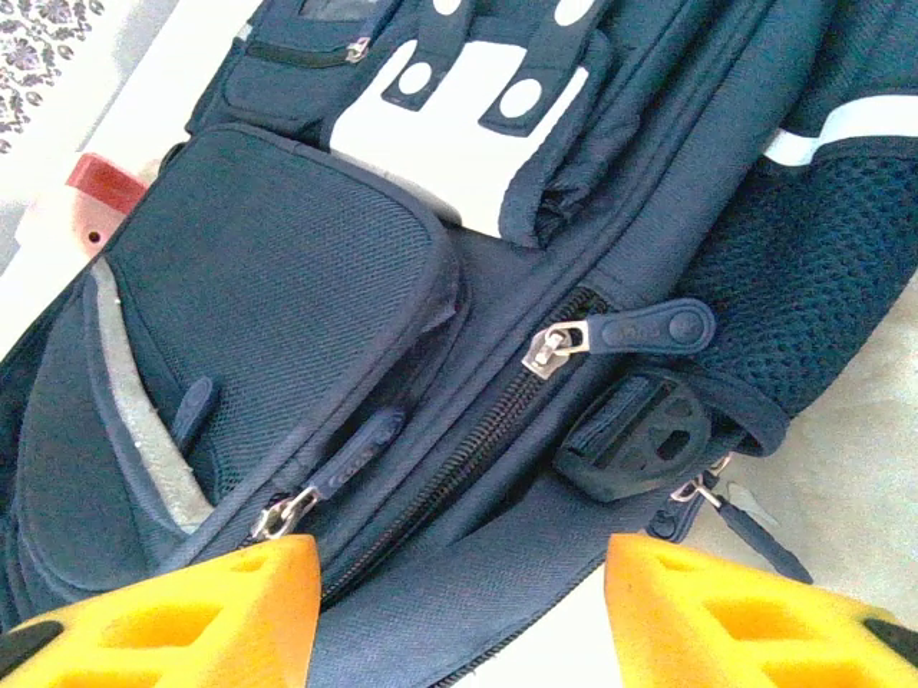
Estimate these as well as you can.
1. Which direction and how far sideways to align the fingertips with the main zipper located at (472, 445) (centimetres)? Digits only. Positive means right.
+0.3
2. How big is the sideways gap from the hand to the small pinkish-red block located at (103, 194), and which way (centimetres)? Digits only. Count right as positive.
-25.6
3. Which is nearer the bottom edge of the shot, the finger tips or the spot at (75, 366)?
the finger tips
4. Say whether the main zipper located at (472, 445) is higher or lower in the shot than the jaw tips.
higher
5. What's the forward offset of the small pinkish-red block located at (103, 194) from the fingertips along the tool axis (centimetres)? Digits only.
34.6
